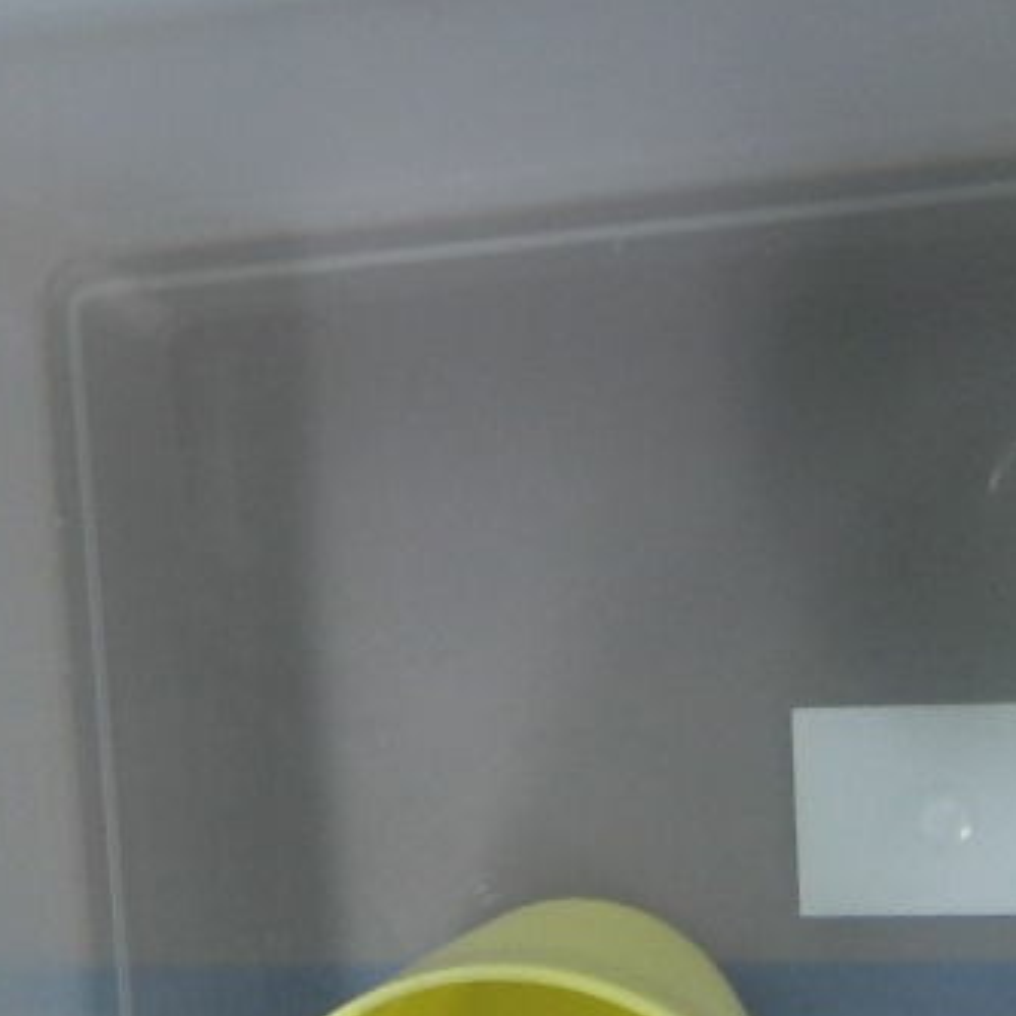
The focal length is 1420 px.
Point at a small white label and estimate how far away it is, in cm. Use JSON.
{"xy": [932, 810], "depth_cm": 23.7}
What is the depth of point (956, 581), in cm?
23.7
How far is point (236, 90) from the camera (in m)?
0.186
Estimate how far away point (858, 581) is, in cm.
23.9
